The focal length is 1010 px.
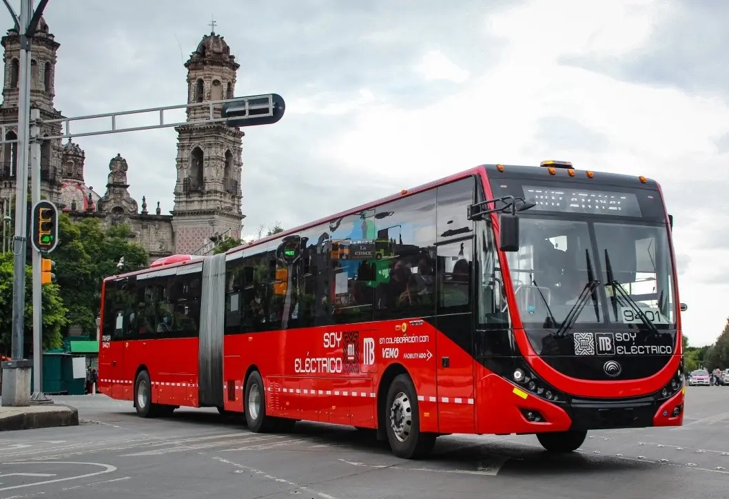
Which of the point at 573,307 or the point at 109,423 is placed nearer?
the point at 573,307

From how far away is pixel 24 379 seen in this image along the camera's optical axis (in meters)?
21.6

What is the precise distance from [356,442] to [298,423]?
5.64 meters

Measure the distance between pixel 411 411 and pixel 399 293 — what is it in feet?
5.24

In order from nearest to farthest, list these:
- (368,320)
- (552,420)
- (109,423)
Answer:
1. (552,420)
2. (368,320)
3. (109,423)

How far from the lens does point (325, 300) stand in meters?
15.9

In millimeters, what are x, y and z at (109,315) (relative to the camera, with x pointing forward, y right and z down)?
(26984, -6790, 1755)

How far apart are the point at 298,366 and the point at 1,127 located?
14919 millimetres

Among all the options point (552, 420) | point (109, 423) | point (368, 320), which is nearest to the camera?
point (552, 420)

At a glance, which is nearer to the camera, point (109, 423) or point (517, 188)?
point (517, 188)

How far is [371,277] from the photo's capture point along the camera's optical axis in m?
14.5

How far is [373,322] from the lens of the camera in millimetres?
14320

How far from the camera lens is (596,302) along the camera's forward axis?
11.7m

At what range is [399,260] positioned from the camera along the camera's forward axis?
45.2ft

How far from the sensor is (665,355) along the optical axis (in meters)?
12.0

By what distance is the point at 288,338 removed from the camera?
17.3 m

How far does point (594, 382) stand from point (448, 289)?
2.10 m

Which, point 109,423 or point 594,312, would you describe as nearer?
point 594,312

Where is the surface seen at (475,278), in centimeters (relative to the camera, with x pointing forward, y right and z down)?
(1188, 131, 34)

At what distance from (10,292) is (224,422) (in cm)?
3735

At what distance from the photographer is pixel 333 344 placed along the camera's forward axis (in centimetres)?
1557

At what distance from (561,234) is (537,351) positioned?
1.48 m

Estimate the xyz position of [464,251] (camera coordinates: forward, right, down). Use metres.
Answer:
(12.23, 1.20, 0.02)
